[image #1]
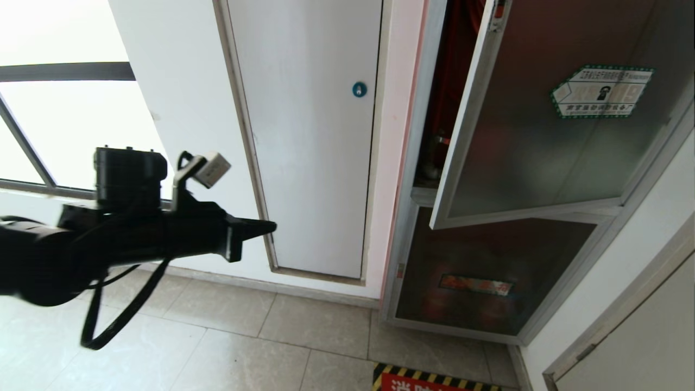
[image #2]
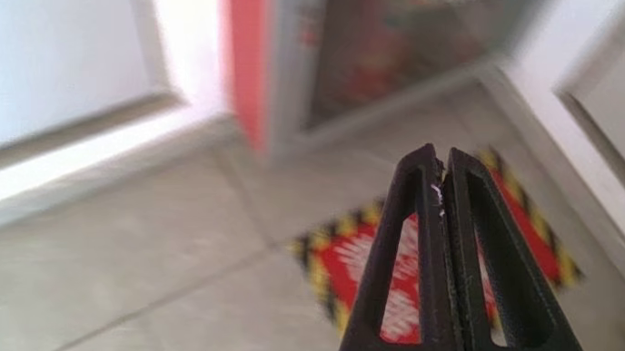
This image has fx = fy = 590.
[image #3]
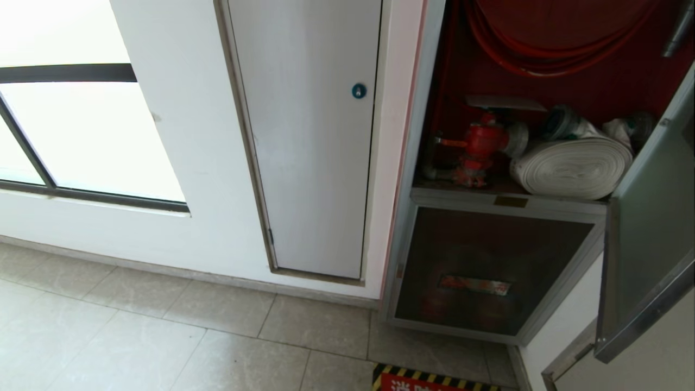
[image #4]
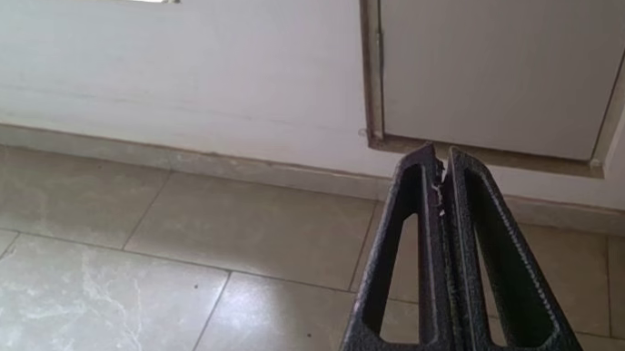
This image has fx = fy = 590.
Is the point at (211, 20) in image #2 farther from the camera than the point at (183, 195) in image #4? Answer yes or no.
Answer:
No
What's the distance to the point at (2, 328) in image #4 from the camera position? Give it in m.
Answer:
Roughly 1.41 metres
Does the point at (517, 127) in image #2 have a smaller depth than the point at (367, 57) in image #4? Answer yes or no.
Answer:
No
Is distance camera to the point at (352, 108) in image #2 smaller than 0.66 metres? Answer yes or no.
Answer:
No
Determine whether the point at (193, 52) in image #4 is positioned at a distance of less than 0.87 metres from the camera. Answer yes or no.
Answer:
No
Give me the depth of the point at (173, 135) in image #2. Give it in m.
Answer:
Roughly 1.30 metres
